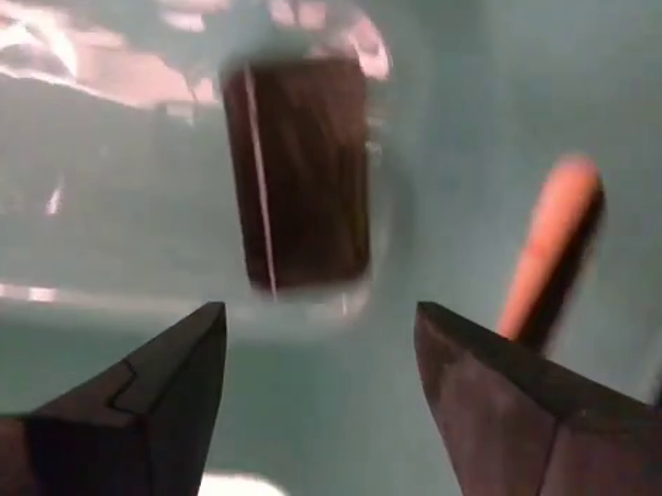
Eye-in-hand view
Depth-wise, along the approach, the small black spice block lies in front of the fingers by 7 centimeters.
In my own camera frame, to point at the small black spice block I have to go up.
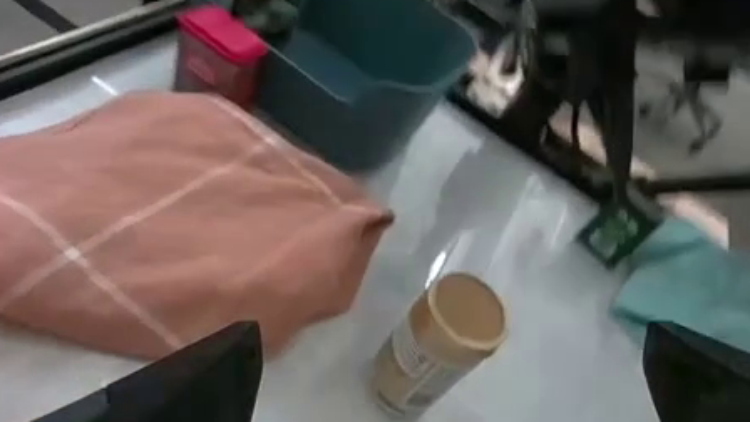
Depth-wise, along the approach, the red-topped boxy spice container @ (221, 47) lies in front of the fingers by 39 centimeters.
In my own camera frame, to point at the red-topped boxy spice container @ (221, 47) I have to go up.
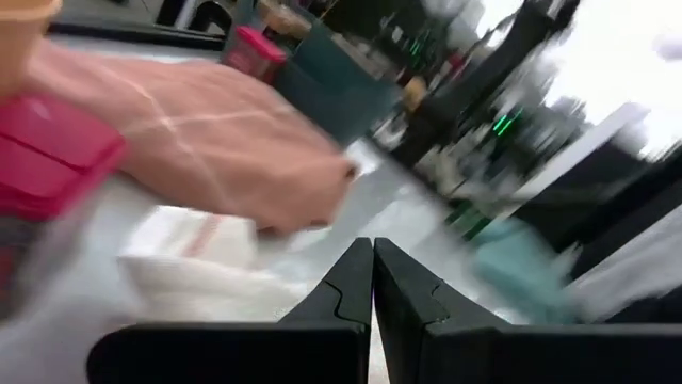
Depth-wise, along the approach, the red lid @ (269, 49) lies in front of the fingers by 39 centimeters.
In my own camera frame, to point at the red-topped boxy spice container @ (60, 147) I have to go up.
